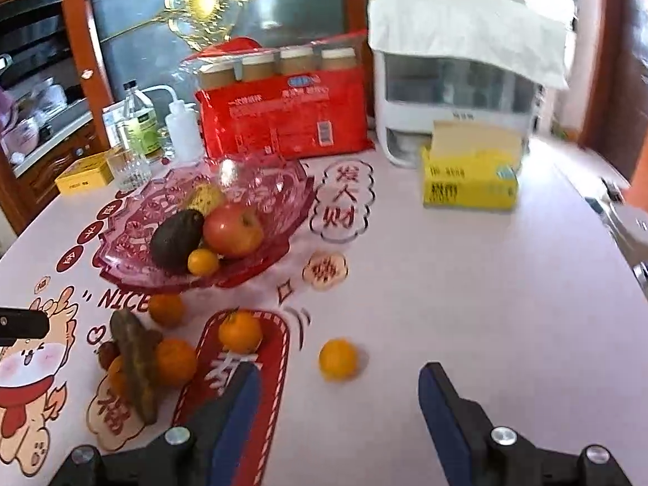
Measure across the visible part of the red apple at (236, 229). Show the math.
Real size: about 6.7 cm
Opposite edges: (204, 242), (259, 220)
Apparent size = sqrt((259 - 204)^2 + (242 - 220)^2) = 59 px
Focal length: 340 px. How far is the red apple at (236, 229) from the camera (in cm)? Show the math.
Depth = focal length * real size / apparent size = 340 * 6.7 / 59 = 38.6 cm
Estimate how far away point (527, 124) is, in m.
0.431
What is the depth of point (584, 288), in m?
0.329
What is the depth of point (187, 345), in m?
0.284
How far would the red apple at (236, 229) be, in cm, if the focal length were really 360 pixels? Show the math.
Depth = focal length * real size / apparent size = 360 * 6.7 / 59 = 40.9 cm
